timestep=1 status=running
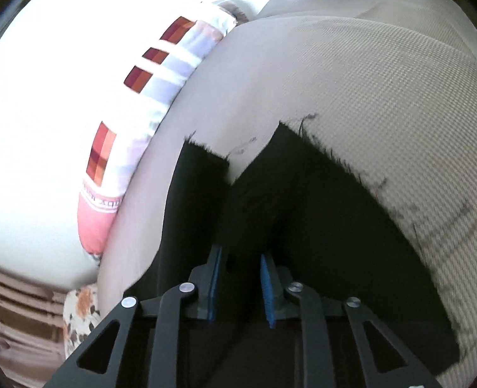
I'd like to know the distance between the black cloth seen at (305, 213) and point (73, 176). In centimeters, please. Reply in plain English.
68.9 cm or so.
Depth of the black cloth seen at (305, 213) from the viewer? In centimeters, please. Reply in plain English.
Roughly 9.8 cm from the viewpoint.
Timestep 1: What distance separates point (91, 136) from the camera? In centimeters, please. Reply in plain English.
41.8 cm or so.
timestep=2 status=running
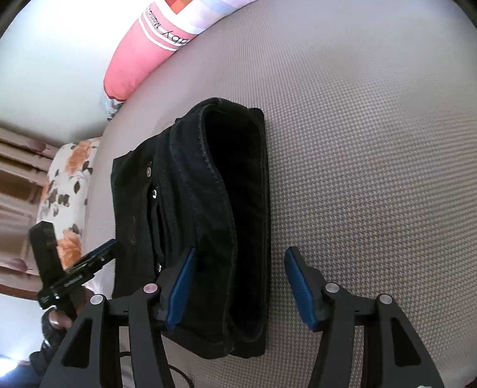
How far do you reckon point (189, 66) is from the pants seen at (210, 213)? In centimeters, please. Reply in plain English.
Straight line: 32.6 cm.
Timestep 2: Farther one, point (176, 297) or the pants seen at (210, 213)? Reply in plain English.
The pants seen at (210, 213) is further.
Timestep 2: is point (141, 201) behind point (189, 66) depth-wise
No.
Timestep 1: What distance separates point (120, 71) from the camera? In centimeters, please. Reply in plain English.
Approximately 34.8 cm.
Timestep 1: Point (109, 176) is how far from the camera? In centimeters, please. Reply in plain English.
42.3 cm or so.
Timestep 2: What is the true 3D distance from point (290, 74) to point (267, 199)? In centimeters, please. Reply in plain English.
About 13.1 cm.
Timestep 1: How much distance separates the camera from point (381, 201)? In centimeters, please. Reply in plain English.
Looks like 7.6 cm.
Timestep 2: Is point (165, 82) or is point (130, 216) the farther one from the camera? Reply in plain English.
Point (165, 82) is the more distant one.
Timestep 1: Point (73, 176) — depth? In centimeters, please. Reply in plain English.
Maybe 46.9 cm.
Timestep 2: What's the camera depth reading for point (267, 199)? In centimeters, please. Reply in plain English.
It's roughly 13.1 cm from the lens.
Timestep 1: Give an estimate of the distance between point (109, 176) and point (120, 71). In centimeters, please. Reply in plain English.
My estimate is 27.3 cm.
